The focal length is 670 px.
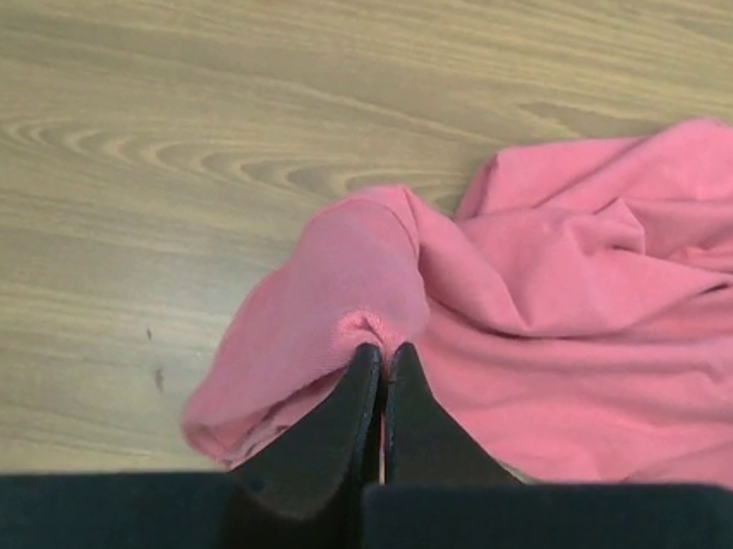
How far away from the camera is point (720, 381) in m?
0.398

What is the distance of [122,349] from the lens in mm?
385

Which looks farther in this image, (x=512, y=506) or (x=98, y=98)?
(x=98, y=98)

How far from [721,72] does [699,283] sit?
170 mm

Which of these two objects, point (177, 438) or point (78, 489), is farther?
point (177, 438)

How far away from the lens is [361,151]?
421 millimetres

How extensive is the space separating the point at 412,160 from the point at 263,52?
0.116 m

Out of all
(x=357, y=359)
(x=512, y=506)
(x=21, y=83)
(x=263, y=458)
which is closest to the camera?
(x=512, y=506)

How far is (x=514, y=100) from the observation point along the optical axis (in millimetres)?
439

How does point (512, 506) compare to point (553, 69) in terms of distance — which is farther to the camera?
point (553, 69)

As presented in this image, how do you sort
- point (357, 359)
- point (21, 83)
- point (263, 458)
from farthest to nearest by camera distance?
point (21, 83)
point (357, 359)
point (263, 458)

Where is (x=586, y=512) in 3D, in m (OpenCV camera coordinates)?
(0.011, 0.011, 0.031)

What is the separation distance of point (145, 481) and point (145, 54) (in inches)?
16.93

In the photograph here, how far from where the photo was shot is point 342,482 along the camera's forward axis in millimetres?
73

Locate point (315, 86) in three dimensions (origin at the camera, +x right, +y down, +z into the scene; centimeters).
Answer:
(-3.2, -11.8, 42.7)

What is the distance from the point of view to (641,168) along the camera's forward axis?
40.4 cm

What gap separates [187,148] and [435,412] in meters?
0.346

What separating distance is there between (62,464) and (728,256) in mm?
411

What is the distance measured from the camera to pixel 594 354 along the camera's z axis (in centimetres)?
37.8

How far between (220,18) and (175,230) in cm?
14.0

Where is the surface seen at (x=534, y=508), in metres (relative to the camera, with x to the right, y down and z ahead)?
(0.008, 0.011, 0.032)

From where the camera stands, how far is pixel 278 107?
0.421 metres

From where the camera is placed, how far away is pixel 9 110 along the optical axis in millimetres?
405
